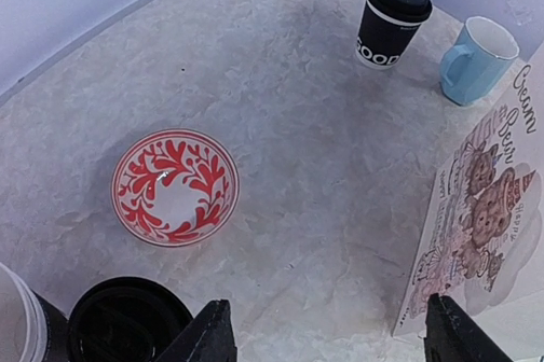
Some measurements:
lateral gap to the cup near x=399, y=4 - 9.1 centimetres to the right.
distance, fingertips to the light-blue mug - 44.2 centimetres.
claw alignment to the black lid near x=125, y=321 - 11.8 centimetres to the left / 9.6 centimetres down.
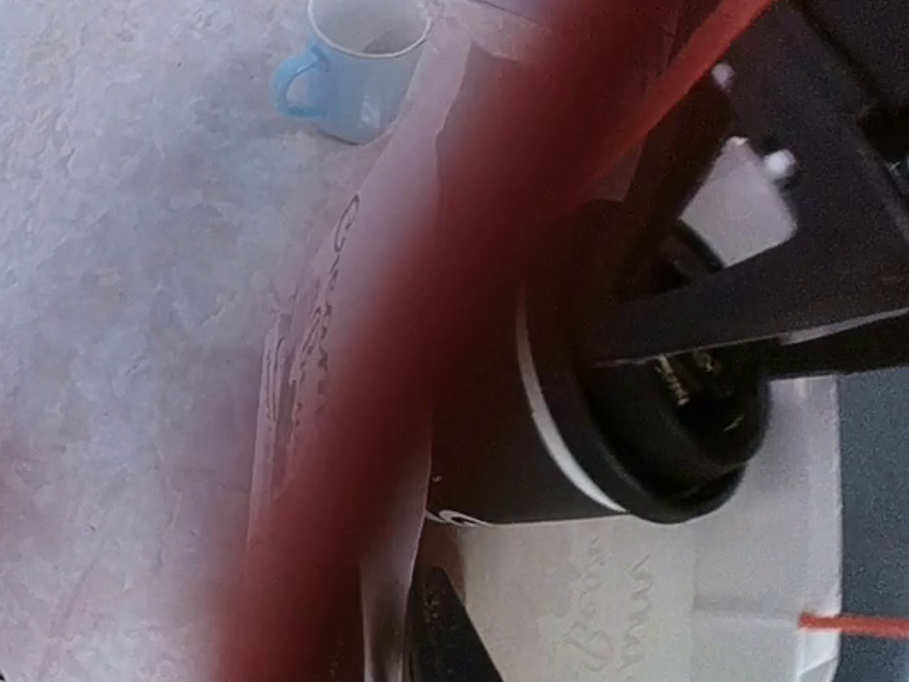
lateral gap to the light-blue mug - 1.4 centimetres to the left.
